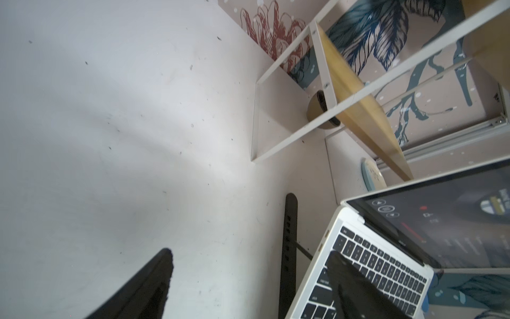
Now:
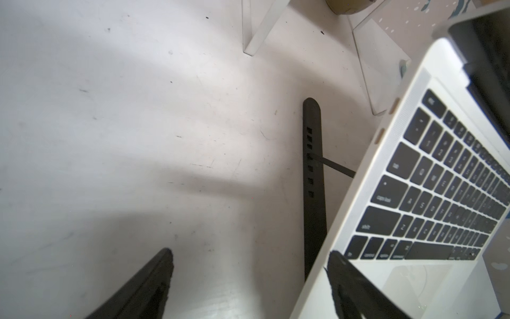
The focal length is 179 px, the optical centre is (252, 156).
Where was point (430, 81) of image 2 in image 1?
[343, 223]
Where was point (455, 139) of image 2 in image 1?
[364, 249]
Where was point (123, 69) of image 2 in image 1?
[185, 177]
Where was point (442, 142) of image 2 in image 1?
[356, 250]
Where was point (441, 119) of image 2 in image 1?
[353, 239]
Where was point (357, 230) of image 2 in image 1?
[309, 299]
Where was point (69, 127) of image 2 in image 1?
[155, 215]
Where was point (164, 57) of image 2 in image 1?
[206, 168]
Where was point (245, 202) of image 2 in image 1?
[242, 271]
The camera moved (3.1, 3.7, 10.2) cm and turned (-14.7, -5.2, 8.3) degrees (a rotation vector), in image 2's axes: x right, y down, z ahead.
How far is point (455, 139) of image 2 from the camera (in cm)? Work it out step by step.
In image 1: (364, 249)
Lens distortion: small, but non-square pixels can throw off triangulation
Depth ≈ 11.9 cm
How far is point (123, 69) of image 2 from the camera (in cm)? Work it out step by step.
In image 1: (185, 177)
Lens distortion: small, but non-square pixels can throw off triangulation
Depth ≈ 13.3 cm
